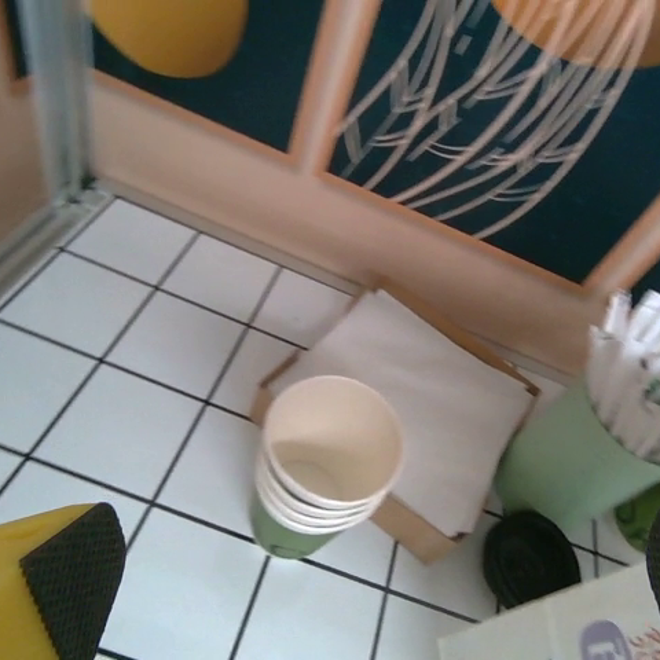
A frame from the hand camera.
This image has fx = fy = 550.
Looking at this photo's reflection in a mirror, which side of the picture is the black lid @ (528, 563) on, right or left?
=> left
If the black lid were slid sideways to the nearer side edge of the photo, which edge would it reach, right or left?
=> right
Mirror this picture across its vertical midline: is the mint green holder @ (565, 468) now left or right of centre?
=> left
